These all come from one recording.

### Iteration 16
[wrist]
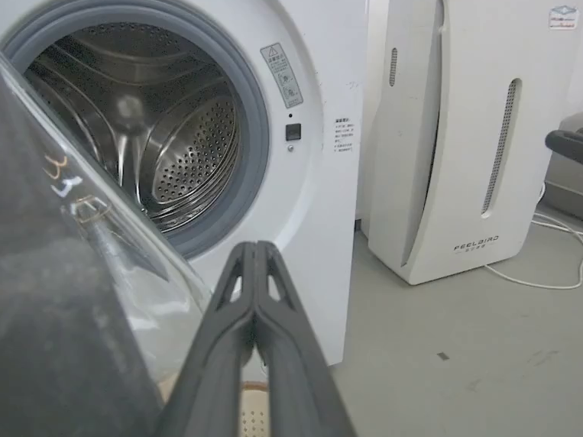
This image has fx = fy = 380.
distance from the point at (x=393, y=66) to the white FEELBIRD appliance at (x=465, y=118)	20 centimetres
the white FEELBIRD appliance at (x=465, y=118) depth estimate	80 centimetres
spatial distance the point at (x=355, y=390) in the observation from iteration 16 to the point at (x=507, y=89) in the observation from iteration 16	69 centimetres

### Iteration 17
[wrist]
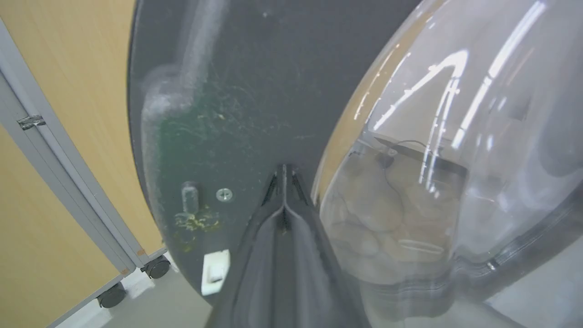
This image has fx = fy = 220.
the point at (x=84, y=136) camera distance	33 centimetres
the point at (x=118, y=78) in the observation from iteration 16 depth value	72 centimetres
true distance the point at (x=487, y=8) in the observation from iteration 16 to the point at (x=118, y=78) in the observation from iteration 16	72 centimetres
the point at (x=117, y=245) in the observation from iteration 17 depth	45 centimetres
